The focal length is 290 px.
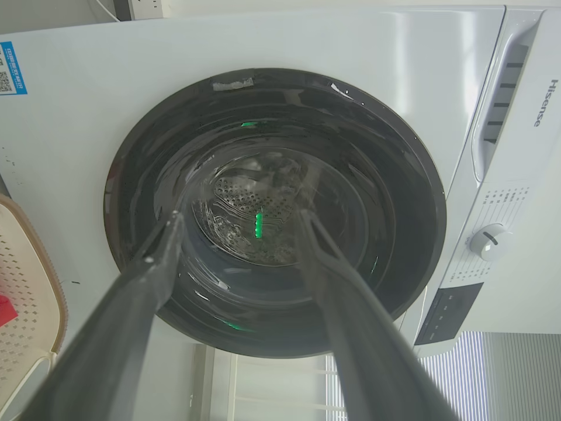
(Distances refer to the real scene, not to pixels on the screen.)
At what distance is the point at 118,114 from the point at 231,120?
17.0 cm

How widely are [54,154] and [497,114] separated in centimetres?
64.3

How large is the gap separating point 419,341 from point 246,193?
0.471 m

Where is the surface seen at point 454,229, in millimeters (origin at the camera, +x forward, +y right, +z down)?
(478, 270, 29)

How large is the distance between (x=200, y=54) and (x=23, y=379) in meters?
0.547

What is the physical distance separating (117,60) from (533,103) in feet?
1.762

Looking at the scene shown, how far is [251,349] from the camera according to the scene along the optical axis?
1.736ft

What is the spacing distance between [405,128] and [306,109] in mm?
118

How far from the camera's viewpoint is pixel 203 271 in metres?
0.524

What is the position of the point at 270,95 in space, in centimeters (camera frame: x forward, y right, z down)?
(34.3, -1.2, -13.9)

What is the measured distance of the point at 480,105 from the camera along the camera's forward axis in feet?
1.238

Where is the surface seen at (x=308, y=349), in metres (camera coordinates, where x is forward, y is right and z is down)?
(0.522, 0.049, 0.246)

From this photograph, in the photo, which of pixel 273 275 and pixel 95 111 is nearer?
pixel 95 111

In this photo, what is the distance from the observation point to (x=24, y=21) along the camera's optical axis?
1.554 ft

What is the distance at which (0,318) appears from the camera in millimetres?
404

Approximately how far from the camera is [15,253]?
0.395 metres

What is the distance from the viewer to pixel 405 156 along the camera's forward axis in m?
0.368

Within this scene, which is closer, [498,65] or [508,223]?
[498,65]

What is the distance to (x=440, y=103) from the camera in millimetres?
375

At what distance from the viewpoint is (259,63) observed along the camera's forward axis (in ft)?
1.147
